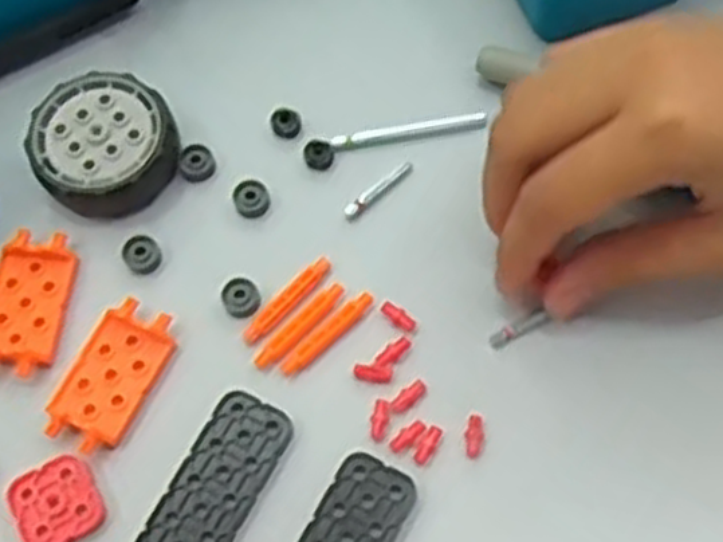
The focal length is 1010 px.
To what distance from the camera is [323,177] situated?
0.354 meters

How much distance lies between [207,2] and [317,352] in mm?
148

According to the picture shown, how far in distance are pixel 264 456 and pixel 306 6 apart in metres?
0.175

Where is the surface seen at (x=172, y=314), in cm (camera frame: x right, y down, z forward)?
(-6.2, 1.4, 33.6)

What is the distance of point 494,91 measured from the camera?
0.360m

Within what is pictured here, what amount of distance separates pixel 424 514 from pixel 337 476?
29 mm

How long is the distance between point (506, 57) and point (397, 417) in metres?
0.135

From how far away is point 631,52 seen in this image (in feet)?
0.909

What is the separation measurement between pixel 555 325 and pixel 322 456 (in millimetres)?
86

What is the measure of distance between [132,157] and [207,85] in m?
0.044

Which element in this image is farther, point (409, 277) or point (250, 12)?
point (250, 12)

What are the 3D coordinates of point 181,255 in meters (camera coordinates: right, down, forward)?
(-0.061, -0.005, 0.345)

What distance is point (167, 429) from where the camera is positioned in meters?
0.320

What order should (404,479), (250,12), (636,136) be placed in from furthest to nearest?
(250,12) > (404,479) > (636,136)

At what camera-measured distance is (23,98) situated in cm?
37.4

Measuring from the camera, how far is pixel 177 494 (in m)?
0.311

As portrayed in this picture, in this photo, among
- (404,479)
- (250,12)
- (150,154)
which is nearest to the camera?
(404,479)

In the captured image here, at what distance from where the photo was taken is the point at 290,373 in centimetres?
32.6

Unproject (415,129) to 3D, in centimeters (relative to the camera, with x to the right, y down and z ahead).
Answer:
(1.9, -5.0, 35.6)

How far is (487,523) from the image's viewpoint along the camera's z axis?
304 mm

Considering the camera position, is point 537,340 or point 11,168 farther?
point 11,168

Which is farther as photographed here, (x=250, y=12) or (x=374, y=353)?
(x=250, y=12)

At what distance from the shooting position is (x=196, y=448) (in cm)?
31.6
